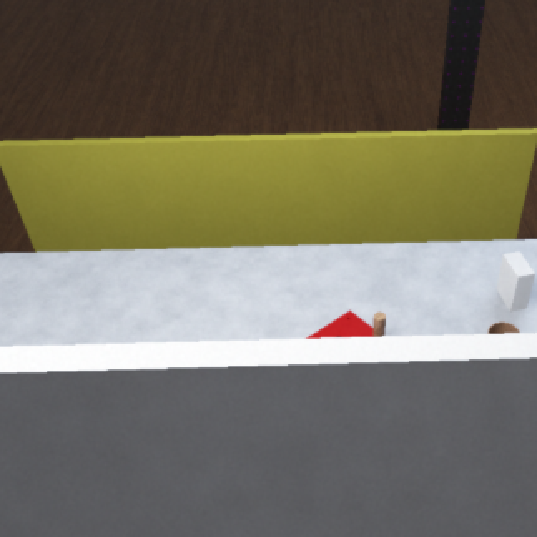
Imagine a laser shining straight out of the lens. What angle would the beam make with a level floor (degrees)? Approx. 40 degrees
